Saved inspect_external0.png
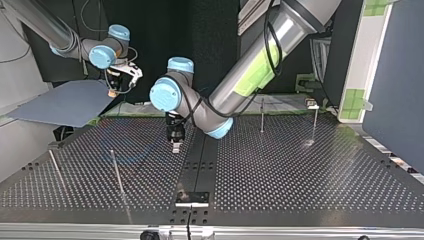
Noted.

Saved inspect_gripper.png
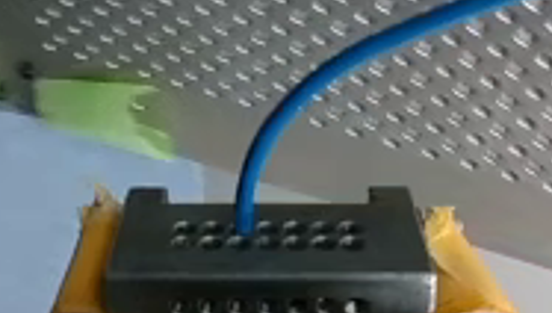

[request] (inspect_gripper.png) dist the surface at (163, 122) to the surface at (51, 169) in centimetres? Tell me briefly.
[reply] Approximately 11.6 centimeters.
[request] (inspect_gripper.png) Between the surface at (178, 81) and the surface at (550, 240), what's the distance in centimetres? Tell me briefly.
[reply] The distance is about 21.6 centimeters.
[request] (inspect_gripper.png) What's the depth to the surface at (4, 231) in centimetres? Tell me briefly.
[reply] Roughly 64.7 centimeters.
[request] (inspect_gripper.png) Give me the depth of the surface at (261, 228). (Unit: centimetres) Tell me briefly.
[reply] Depth: 12.2 centimeters.
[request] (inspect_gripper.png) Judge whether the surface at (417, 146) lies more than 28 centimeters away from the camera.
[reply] yes
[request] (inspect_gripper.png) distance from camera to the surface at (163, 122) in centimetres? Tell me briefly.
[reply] Roughly 51.8 centimeters from the viewpoint.
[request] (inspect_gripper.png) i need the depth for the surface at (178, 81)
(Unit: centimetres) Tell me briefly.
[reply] Maybe 48.6 centimeters.
